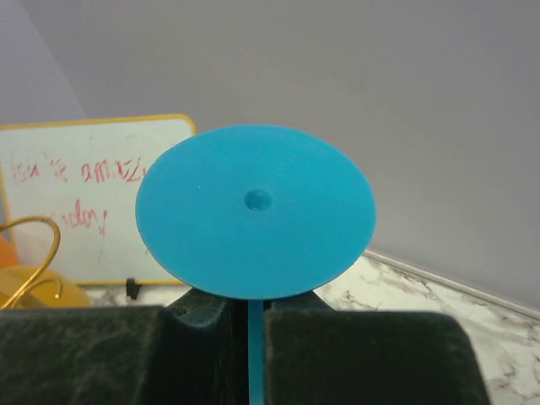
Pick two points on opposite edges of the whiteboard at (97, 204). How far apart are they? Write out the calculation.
Real span ≈ 27.7 cm
Edges: (97, 121), (97, 283)
Span in the image = 283 - 121 = 162 px
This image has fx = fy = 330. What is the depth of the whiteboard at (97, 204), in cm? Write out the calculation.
Depth = focal length * real span / span in the image = 330 * 27.7 / 162 = 56.4 cm
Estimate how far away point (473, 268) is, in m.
0.527
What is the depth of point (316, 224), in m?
0.094
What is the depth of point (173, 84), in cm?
57.1
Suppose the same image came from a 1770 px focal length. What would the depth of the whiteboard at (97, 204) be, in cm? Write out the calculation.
Depth = focal length * real span / span in the image = 1770 * 27.7 / 162 = 302.6 cm
